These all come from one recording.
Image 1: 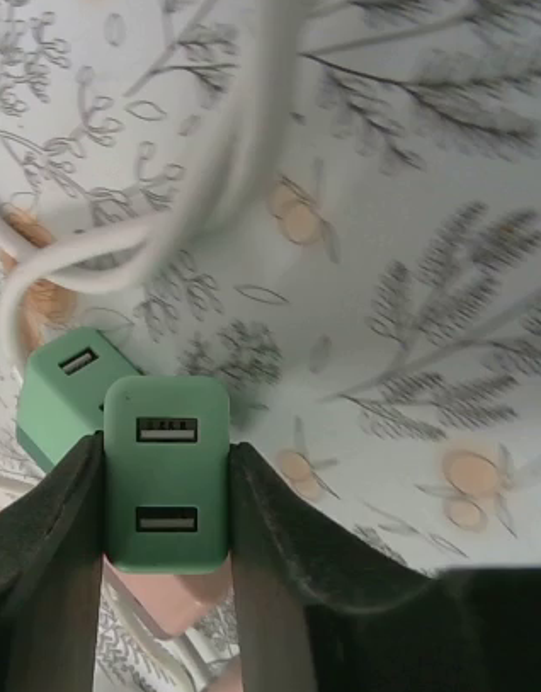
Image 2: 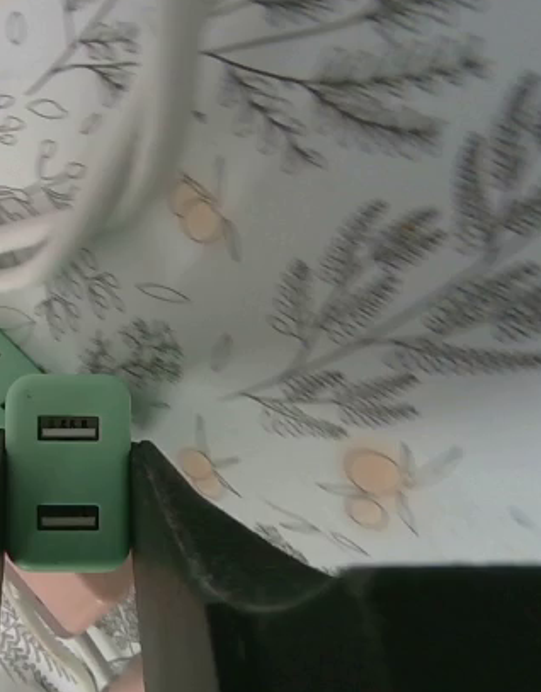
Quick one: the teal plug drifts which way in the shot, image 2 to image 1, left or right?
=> right
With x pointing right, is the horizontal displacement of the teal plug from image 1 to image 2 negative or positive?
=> negative
